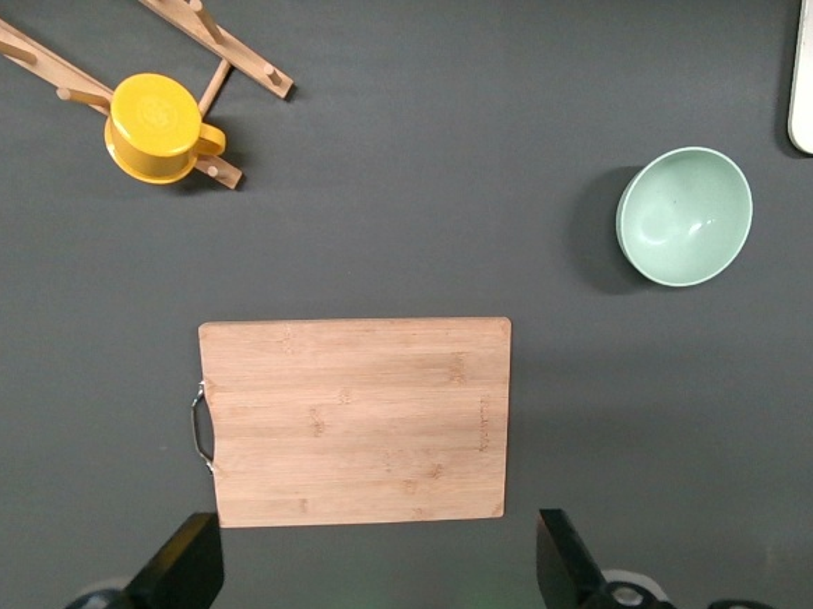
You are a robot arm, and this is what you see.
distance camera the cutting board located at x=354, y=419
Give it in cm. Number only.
60.3
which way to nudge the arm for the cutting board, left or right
left
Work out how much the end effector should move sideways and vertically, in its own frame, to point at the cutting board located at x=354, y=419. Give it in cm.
5.8 left, 6.3 down
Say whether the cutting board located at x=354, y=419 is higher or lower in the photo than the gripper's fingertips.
higher
